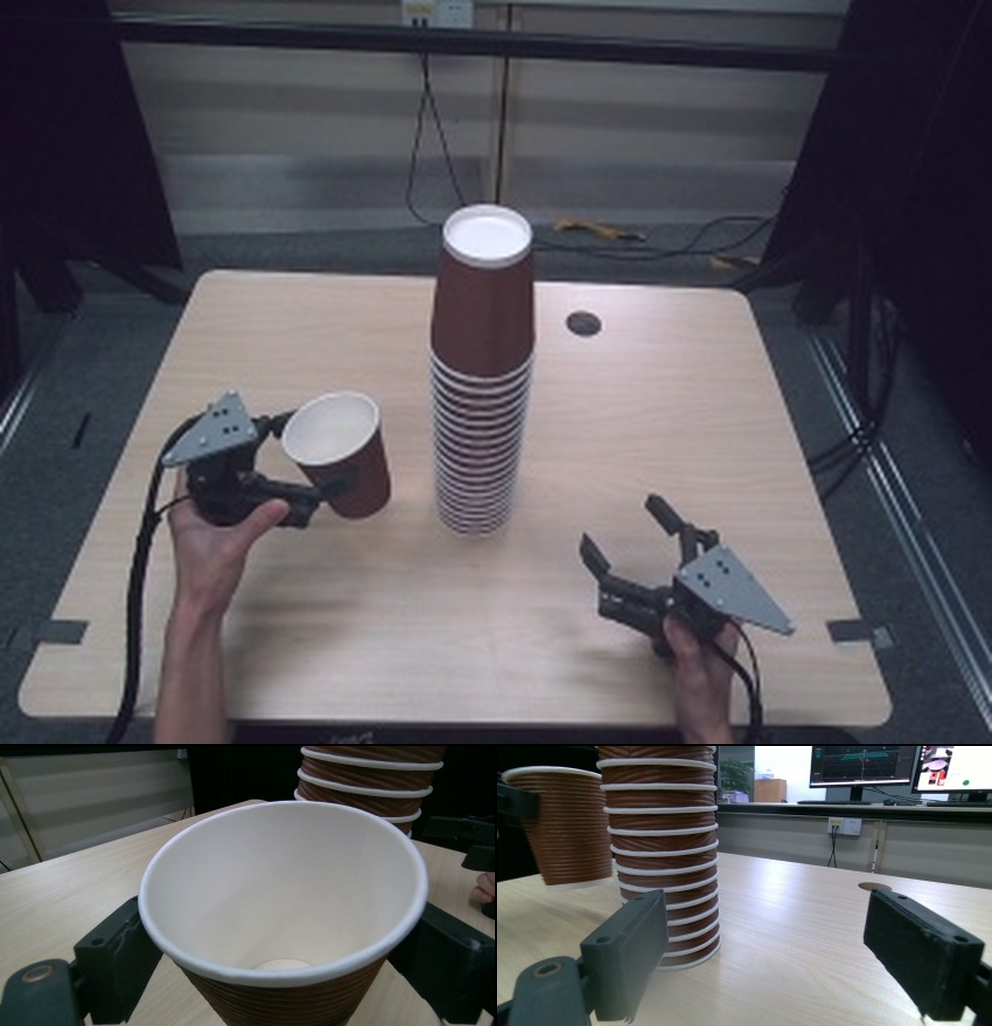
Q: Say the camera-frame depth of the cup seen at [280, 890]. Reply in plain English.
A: Looking through the camera, the cup seen at [280, 890] is about 12.6 cm away.
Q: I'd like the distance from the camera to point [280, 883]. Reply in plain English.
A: The range from the camera to point [280, 883] is 12.3 cm.
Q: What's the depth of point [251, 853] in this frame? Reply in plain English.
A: Point [251, 853] sits 11.2 cm from the camera.
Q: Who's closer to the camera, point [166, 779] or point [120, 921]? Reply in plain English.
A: The nearer to the camera, of point [166, 779] and point [120, 921], is point [120, 921].
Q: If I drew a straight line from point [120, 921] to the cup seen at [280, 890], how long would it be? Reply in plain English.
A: In the real scene, point [120, 921] and the cup seen at [280, 890] are separated by 7.6 cm, point to point.
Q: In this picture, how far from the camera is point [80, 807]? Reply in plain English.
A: Looking through the camera, point [80, 807] is about 124.2 cm away.
